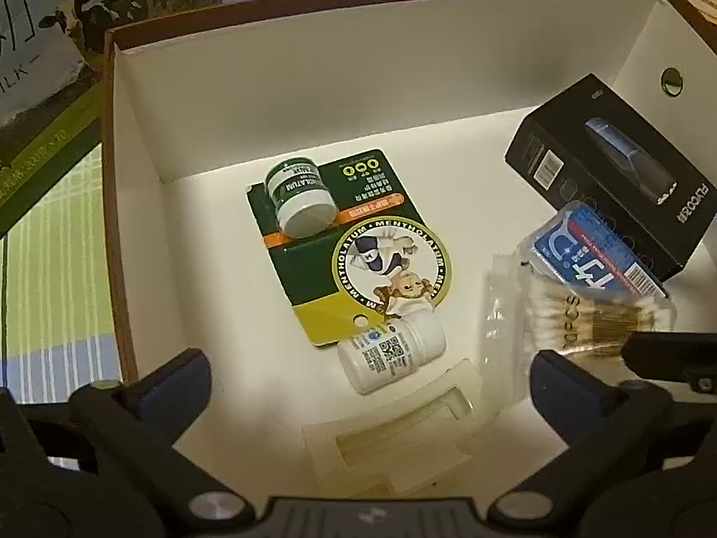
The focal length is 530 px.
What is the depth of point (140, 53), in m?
0.21
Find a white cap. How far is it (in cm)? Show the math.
Location: (422, 321)
Edges: (415, 310), (436, 356)
Size in pixels = √((436 − 415)² + (356 − 310)²) = 51 px
True size ≈ 2.4 cm
Distance = focal length × true size / size in pixels = 530 × 2.4 / 51 = 24.9 cm
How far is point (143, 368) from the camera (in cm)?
14.2
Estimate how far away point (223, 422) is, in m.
0.23
